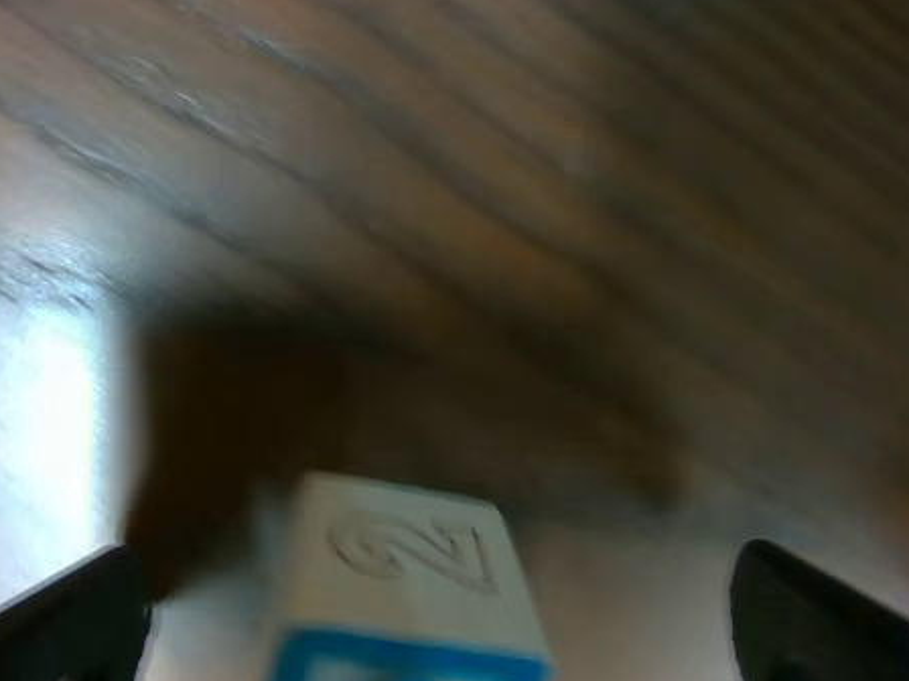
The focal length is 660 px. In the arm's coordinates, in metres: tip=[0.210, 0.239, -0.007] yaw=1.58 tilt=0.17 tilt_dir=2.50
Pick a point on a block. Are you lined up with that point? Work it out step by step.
Block: at (408, 633)
Going straight down, the gripper lands at: (422, 567)
Error right in the image ≈ -0.004 m
Error up in the image ≈ 0.013 m (measured parallel to the ground, though from here the point appears below the landing spot)
Image right, in the arm's axes = (cos(yaw), sin(yaw)) = (cos(1.58), sin(1.58)) = (-0.009, 1.000)
Image up, in the arm's axes = (-sin(yaw), cos(yaw)) = (-1.000, -0.009)
Move = error right × image right + error up × image up = -0.004 × (-0.009, 1.000) + 0.013 × (-1.000, -0.009) = (-0.013, -0.004) m
New position = tip + move = (0.210, 0.239) + (-0.013, -0.004) = (0.197, 0.235) m
Length of the move = √((-0.013)² + (-0.004)²) = 0.014 m
Lined up (within 0.02 m)? 0.014 < 0.02, so yes
